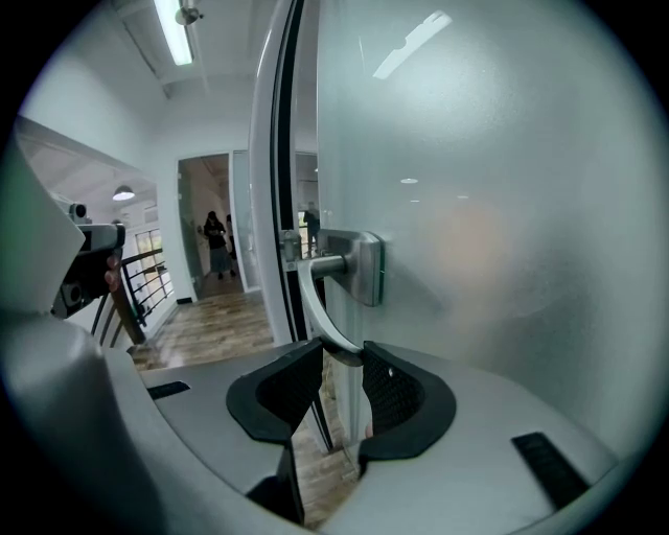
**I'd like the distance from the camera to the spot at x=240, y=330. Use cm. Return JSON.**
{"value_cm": 150.0}

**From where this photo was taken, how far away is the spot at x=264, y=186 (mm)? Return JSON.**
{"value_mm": 215}

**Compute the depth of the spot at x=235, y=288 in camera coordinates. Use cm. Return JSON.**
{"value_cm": 236.9}

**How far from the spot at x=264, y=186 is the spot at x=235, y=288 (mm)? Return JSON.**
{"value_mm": 2742}

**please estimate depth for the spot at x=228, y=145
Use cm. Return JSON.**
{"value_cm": 175.2}

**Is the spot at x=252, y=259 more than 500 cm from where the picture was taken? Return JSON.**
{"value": false}

